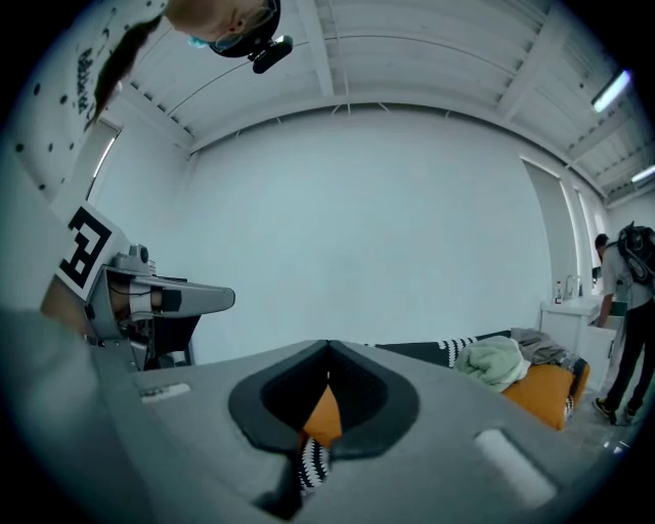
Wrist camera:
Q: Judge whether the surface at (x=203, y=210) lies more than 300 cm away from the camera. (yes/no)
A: No.
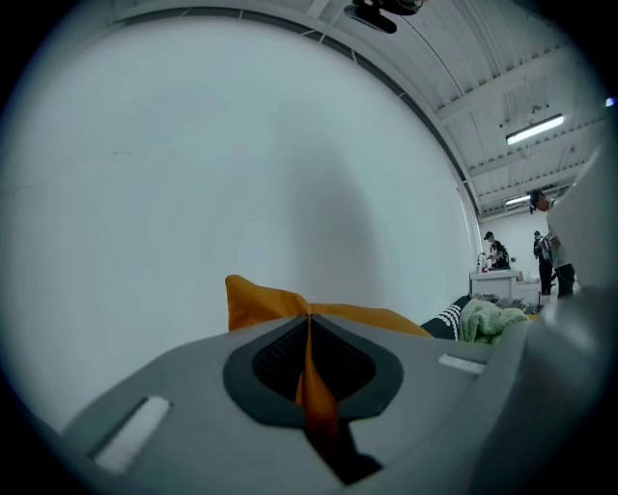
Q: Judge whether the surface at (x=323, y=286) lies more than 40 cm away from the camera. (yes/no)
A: No.
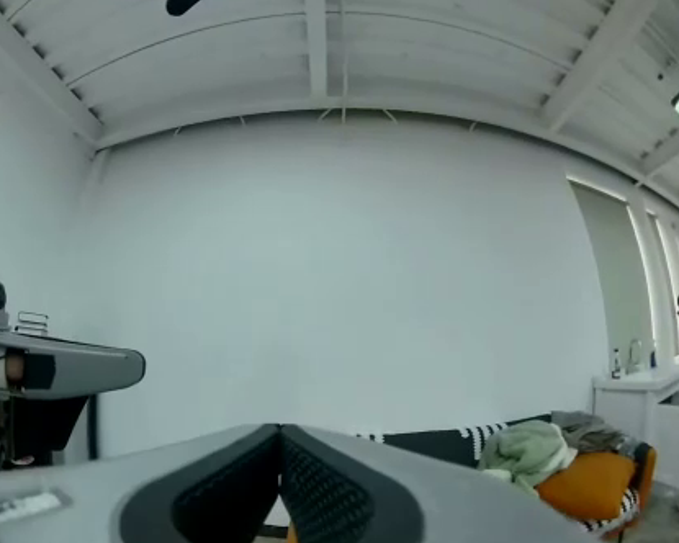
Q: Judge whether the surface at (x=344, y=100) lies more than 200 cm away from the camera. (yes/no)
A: No.
